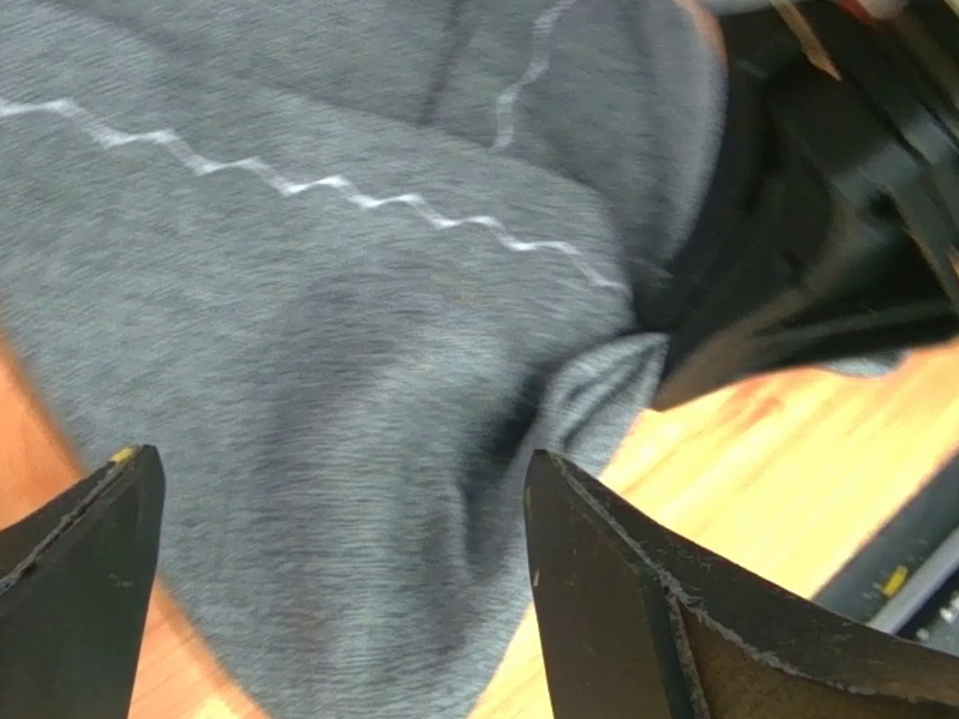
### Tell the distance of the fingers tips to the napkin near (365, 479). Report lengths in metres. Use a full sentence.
The distance from the fingertips to the napkin near (365, 479) is 0.069 metres.

